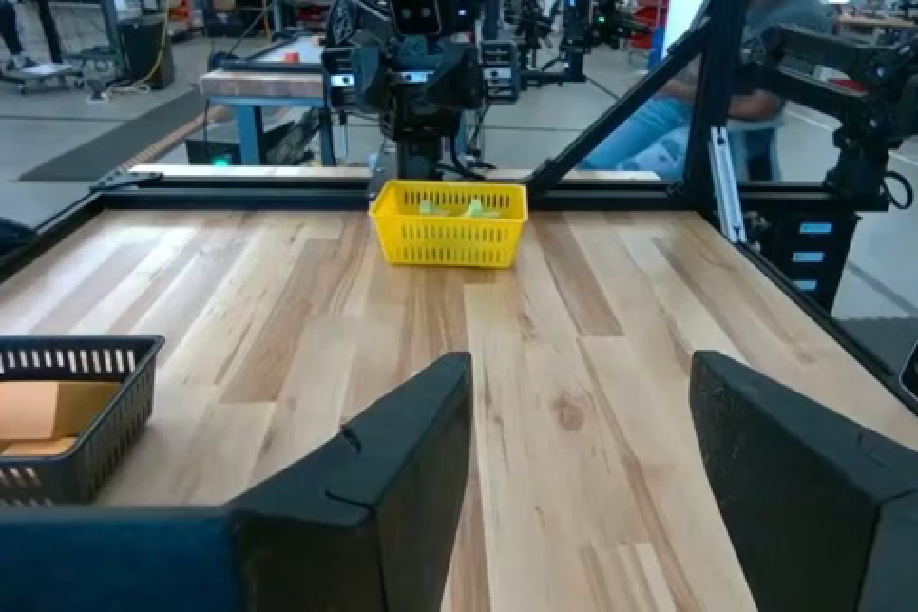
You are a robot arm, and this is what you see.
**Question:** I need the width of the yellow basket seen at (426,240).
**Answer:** 0.141 metres.

